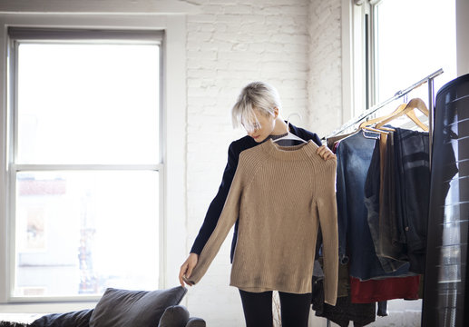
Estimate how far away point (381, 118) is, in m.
2.508
